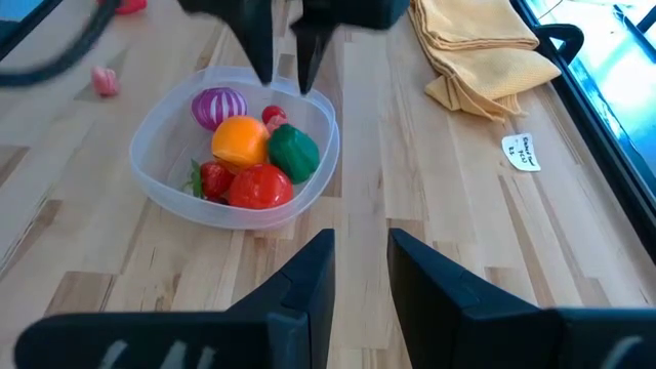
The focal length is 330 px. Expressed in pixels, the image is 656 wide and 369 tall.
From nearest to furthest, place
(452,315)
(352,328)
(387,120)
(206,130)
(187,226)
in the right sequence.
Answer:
(452,315)
(352,328)
(187,226)
(206,130)
(387,120)

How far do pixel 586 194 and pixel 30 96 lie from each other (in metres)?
0.624

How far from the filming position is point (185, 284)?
26.5 centimetres

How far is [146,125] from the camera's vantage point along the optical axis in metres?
0.336

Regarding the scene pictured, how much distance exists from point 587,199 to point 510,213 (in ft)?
0.344

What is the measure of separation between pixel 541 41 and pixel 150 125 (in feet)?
1.973

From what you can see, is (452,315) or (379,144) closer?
(452,315)

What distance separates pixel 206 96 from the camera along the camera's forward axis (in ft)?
1.048

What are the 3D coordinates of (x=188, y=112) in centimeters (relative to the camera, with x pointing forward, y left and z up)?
(36.9, 16.1, 8.4)

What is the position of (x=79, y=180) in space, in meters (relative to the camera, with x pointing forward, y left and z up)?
(0.304, 0.234, 0.006)

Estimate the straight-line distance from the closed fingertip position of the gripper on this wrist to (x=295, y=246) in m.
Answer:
0.195

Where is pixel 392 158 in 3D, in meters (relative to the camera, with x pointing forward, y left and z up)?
(0.370, -0.066, 0.032)

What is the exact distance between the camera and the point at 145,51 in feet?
1.370

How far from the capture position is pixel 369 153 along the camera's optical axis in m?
0.370

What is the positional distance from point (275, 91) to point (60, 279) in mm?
278

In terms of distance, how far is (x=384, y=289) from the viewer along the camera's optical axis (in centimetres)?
28.4

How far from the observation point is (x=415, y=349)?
0.263 feet

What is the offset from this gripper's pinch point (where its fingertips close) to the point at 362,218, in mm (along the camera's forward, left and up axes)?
(212, -18, -12)

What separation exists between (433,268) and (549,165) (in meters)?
0.401

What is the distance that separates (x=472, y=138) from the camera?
0.405 meters

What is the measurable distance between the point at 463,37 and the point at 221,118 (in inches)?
15.94

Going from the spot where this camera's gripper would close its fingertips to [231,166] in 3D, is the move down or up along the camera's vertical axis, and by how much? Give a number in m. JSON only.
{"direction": "up", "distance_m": 0.037}

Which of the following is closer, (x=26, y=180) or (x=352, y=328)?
(x=352, y=328)

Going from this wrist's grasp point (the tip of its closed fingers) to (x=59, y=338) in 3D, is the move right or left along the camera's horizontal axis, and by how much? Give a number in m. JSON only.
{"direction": "left", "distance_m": 0.040}

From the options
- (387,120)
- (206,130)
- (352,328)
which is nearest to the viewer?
(352,328)

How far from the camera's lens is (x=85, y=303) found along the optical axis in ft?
0.812
